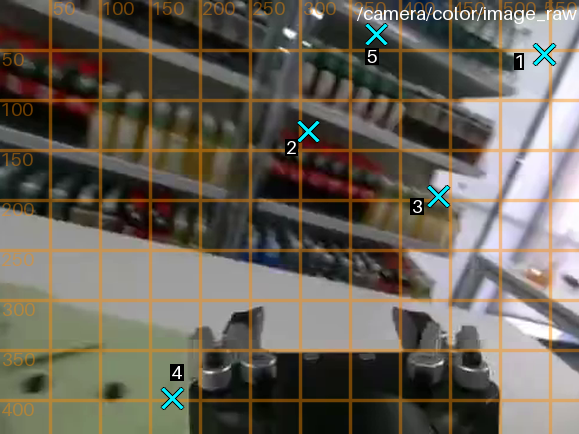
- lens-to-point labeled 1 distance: 2.11 m
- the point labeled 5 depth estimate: 1.37 m
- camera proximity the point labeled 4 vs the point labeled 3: the point labeled 4
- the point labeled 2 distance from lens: 1.59 m
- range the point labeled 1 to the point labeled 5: 1.36 m
